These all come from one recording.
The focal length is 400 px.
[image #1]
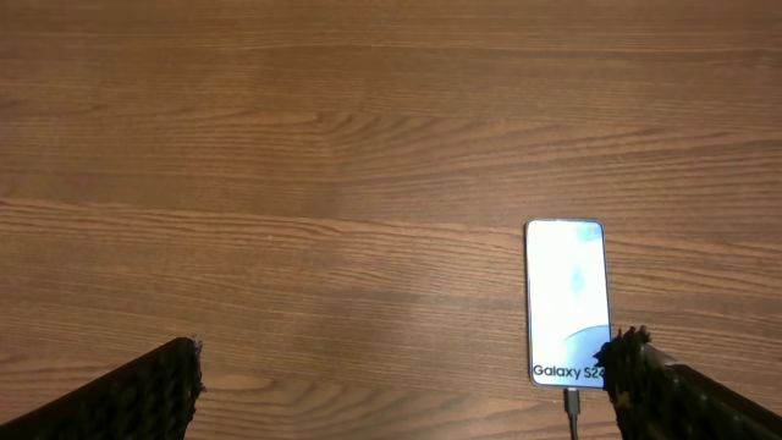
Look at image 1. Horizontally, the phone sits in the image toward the right.
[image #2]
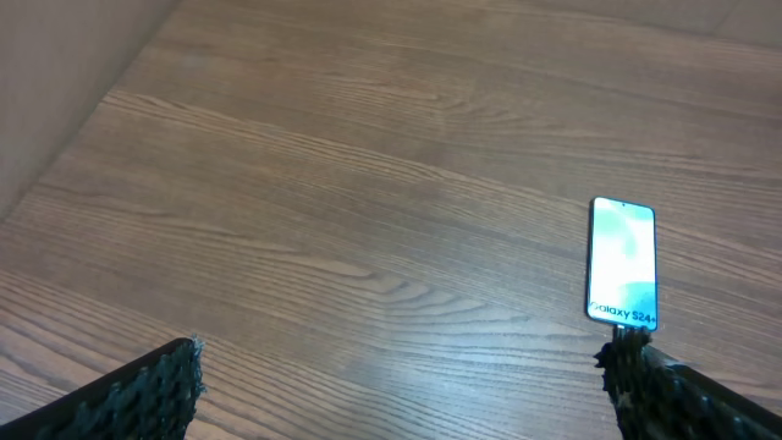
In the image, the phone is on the right.
